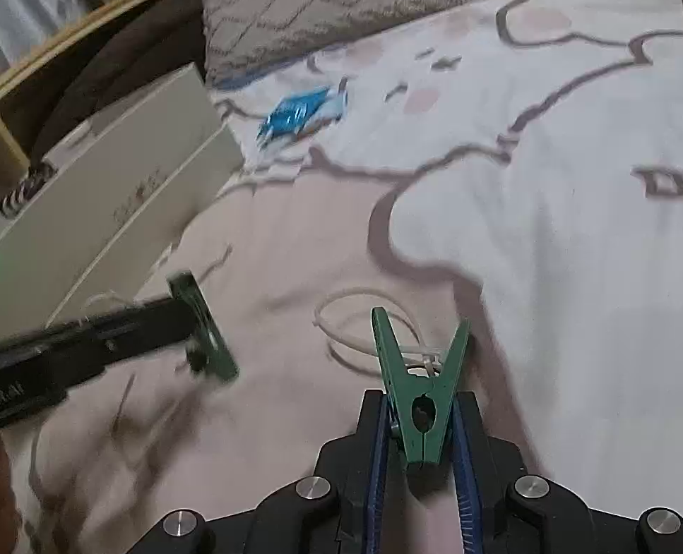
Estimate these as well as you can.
Input: Range to the green clip seen at (x=421, y=384)?
Output: approx. 116 millimetres
Input: Range to the spot at (x=560, y=325)?
Output: approx. 127 millimetres
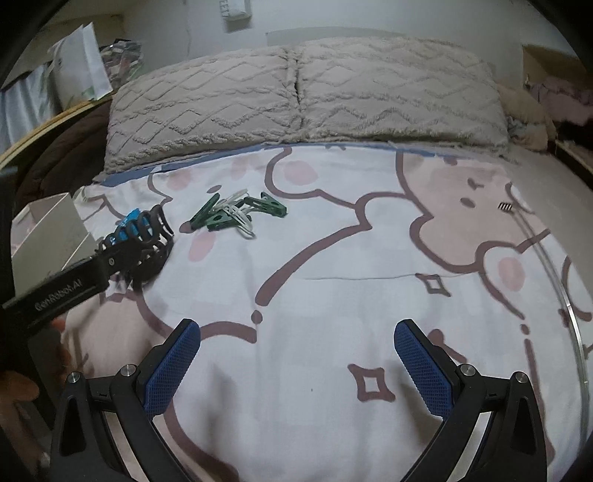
Input: Range to the pegs seen at (x=230, y=214)?
Output: approx. 247 millimetres
Input: Range to the spot at (x=464, y=348)?
Output: approx. 121 millimetres
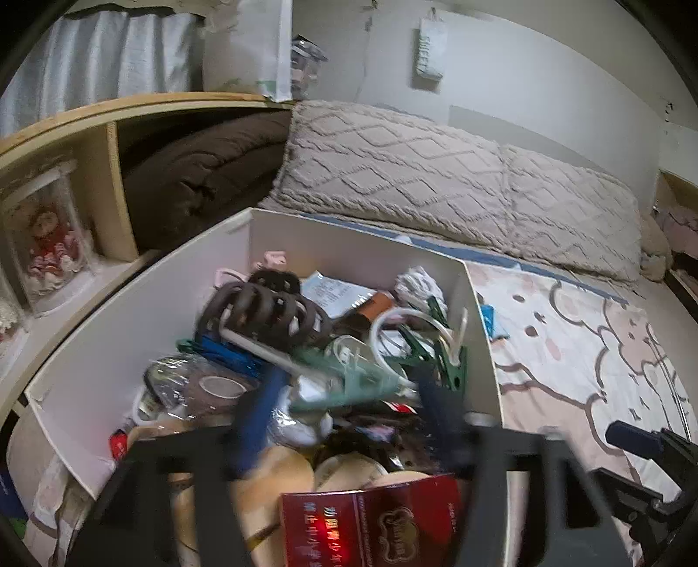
Input: Range to the red pack seen at (x=371, y=524)?
Output: approx. 87 millimetres
Input: Range to the spot at (x=500, y=328)?
Output: approx. 345 millimetres
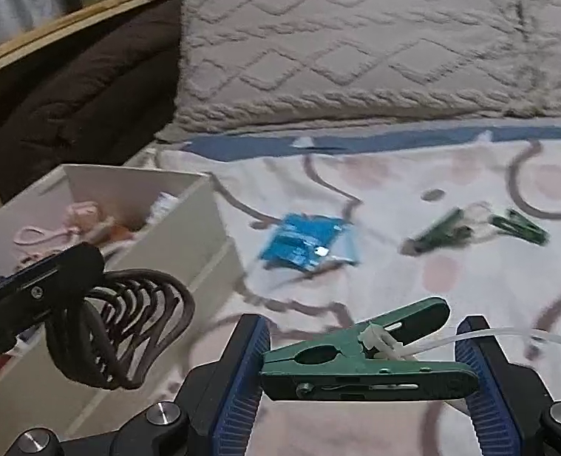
Input: Range to the spot at (x=378, y=178)?
Output: approx. 504 millimetres
Input: Range to the spot at (x=15, y=5)?
Output: approx. 884 millimetres
